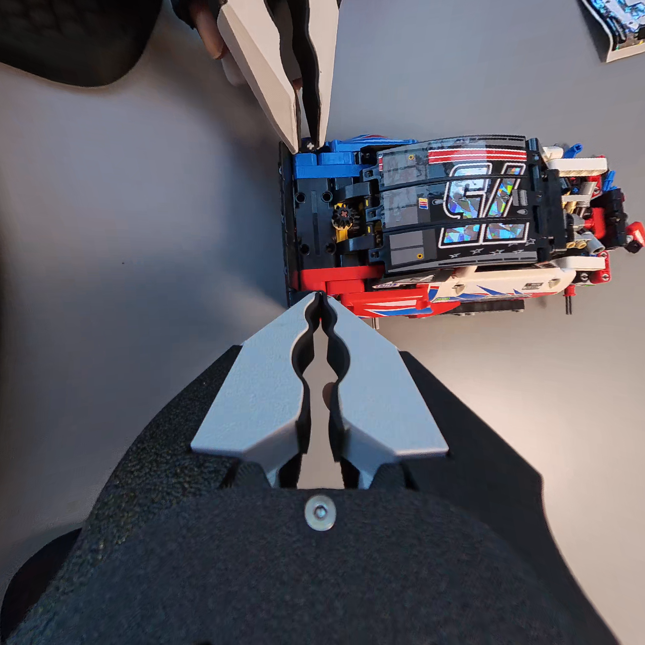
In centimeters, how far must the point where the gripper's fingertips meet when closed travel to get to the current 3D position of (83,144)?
22.4

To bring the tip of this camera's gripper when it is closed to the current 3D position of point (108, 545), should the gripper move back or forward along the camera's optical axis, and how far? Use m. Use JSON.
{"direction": "back", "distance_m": 0.104}

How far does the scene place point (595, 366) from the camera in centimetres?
22.2

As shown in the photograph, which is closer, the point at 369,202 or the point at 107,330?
the point at 369,202

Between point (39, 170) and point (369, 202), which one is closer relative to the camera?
point (369, 202)

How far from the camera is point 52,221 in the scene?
0.663 ft

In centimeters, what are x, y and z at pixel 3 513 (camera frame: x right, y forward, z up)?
(-22.5, 19.1, -13.5)

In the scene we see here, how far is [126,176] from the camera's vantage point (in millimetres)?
207

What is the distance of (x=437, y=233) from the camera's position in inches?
5.91

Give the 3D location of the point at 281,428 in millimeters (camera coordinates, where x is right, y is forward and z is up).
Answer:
(-10, 68, -27)

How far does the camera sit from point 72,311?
0.657ft

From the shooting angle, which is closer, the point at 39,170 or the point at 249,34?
the point at 249,34

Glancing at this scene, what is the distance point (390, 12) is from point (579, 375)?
33.8cm

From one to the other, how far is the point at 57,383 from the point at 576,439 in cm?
40.2

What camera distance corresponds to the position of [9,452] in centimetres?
19.3

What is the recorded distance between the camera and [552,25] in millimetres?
233

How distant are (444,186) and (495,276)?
0.215 ft

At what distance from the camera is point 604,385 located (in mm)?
222

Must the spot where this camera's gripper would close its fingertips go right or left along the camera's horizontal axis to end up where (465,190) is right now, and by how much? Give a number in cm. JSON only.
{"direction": "right", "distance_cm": 7.9}

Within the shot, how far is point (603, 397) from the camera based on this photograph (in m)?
0.221

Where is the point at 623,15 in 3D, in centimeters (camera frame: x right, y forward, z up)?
(25.4, 22.9, 26.0)

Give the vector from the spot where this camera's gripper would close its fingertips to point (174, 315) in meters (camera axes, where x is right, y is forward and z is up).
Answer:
(-0.112, 0.052, -0.009)

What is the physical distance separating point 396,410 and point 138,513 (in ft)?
0.200

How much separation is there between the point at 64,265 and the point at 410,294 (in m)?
0.250

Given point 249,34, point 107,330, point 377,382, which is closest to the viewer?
point 377,382

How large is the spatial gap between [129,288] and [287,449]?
0.199 metres

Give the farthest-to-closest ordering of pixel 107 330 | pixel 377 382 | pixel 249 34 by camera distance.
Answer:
1. pixel 107 330
2. pixel 249 34
3. pixel 377 382
